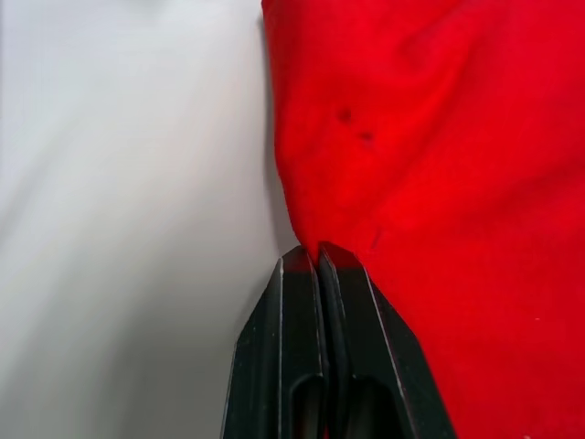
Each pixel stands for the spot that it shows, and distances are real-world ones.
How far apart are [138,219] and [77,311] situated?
3.0 cm

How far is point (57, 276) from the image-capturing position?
10.1 cm

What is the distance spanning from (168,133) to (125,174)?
0.79 inches

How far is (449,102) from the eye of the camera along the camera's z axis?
0.13 meters

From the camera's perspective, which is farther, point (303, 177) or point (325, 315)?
point (303, 177)

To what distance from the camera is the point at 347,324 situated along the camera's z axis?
0.209 feet

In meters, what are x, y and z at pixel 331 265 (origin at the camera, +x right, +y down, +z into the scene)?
(0.008, 0.010, 0.076)

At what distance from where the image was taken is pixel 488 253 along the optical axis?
0.11 meters

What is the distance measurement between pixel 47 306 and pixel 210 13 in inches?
5.10

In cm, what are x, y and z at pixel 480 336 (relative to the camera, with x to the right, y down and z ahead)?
(5.0, 3.2, 9.6)

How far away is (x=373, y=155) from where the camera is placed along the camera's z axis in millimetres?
112

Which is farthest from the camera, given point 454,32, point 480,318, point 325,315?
point 454,32

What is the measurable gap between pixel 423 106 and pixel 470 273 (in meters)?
0.06

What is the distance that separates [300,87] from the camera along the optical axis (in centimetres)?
11.3

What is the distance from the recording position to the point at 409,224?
10.7cm

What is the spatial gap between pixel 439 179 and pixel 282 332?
3.06 inches

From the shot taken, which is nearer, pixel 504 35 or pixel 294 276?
pixel 294 276

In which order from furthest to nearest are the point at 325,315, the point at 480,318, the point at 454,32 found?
the point at 454,32
the point at 480,318
the point at 325,315

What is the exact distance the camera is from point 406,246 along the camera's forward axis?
10.5 cm

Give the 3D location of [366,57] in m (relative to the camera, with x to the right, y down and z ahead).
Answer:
(0.024, -0.054, 0.121)

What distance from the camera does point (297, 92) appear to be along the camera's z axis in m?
0.11

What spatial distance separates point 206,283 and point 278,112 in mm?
56
